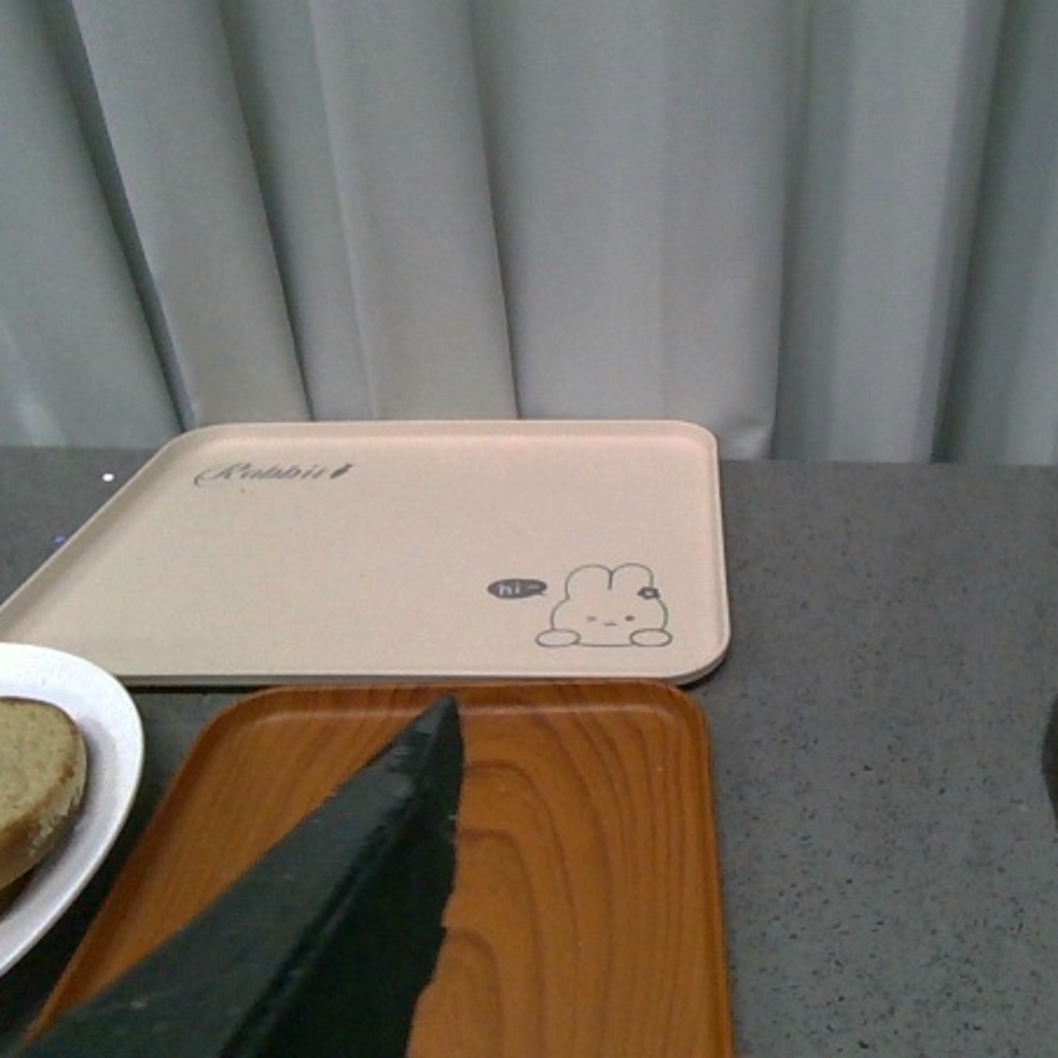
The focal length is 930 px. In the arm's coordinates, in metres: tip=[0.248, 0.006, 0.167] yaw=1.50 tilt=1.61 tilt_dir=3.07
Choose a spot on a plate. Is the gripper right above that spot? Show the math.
Plate: at (87, 755)
Going straight down, the gripper lands: below the image
Gap right in the image ≈ -0.248 m
Gap up in the image ≈ 0.208 m
Image right, in the arm's axes = (cos(yaw), sin(yaw)) = (cos(1.50), sin(1.50)) = (0.071, 0.997)
Image up, in the arm's axes = (-sin(yaw), cos(yaw)) = (-0.997, 0.071)
Move = gap right × image right + gap up × image up = -0.248 × (0.071, 0.997) + 0.208 × (-0.997, 0.071) = (-0.225, -0.232) m
New position = tip + move = (0.248, 0.006) + (-0.225, -0.232) = (0.023, -0.226) m
Distance to move = √((-0.225)² + (-0.232)²) = 0.323 m
Lined up (within 0.02 m)? 0.323 ≥ 0.02, so no
